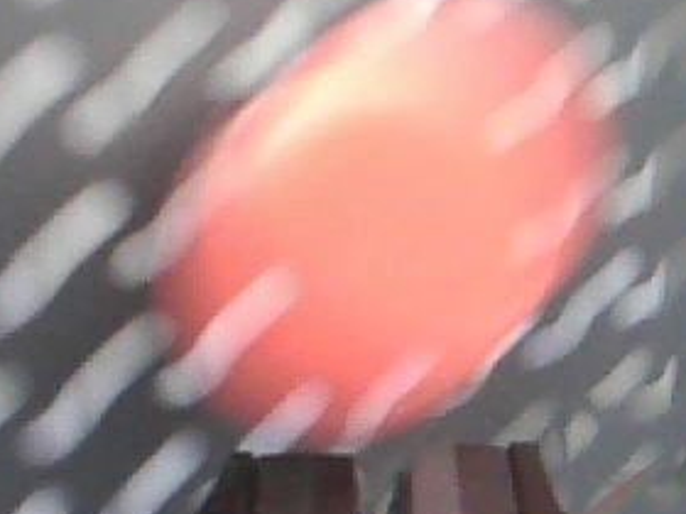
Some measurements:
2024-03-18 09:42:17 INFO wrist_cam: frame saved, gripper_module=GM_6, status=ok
<question>Need depth of the surface at (674, 299) from the camera.</question>
<answer>Approximately 187 mm.</answer>
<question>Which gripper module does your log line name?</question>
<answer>GM_6</answer>
<question>Is the surface at (679, 422) in front of the surface at (461, 123), as seen from the camera? Return a boolean.</question>
<answer>False</answer>
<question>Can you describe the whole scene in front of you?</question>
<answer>A large, rounded red-orange shape with a pale yellowish patch near its top sits in the middle of the view, badly blurred. Around it is a dark grey background covered in slanted white marks, some of which seem to overlap the shape's edges. At the bottom edge are two dark, brownish blocky parts that look like the tips of my gripper.</answer>
<question>dist the surface at (674, 299) to the surface at (439, 179)?</question>
<answer>Around 65 mm.</answer>
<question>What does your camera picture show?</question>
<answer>A blurry, rounded red-orange object fills much of the view, against a dark grey background with white streaks.</answer>
